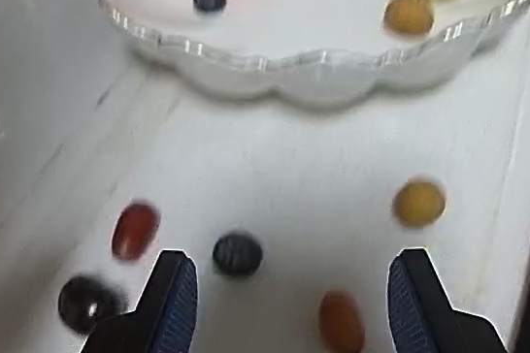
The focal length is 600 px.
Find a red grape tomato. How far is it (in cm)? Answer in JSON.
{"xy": [134, 229], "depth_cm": 26.7}
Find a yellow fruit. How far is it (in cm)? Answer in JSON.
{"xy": [417, 202], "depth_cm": 25.7}
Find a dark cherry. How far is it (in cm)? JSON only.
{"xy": [87, 299], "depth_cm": 23.4}
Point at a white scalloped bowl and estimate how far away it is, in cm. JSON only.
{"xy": [333, 74], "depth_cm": 26.0}
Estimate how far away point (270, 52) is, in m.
0.35
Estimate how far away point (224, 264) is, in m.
0.25
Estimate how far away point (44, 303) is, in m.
0.26
